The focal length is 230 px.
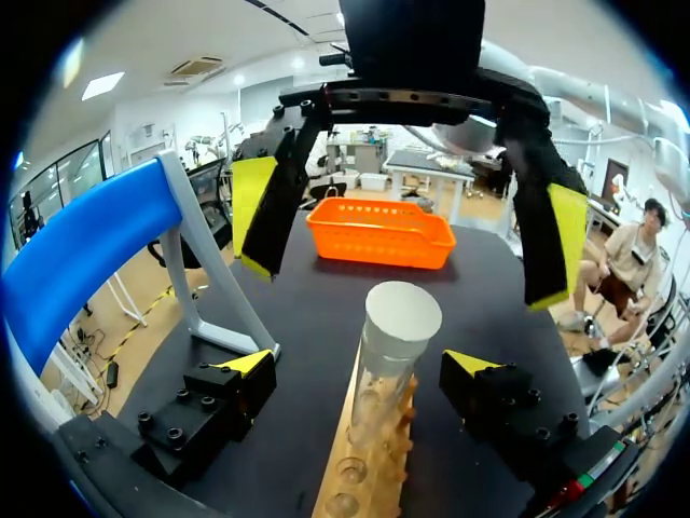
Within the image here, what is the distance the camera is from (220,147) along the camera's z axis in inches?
78.78

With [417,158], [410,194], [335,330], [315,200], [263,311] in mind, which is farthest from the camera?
[410,194]

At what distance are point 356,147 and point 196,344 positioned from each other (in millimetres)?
3744

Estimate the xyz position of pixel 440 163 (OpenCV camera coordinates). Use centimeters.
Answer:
(67.5, -84.9, 160.6)

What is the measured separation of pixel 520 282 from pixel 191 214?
58.6cm

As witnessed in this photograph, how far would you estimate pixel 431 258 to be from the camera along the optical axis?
0.434m

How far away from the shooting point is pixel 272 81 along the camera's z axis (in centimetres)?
390.1

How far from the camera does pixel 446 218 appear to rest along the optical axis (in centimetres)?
270.3

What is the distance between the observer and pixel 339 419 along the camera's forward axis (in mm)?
216

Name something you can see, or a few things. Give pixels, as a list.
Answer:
- wooden rack [378,480]

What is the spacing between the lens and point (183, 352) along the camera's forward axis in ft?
0.866

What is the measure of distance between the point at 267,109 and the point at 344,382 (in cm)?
619.5

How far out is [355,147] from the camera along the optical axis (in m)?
3.421

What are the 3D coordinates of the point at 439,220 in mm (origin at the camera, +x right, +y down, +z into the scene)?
(196, -115, 505)

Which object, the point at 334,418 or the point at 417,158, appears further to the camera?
the point at 417,158

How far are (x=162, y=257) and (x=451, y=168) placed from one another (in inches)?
82.85

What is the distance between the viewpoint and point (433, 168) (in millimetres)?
1541

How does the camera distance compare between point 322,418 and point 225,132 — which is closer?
point 322,418
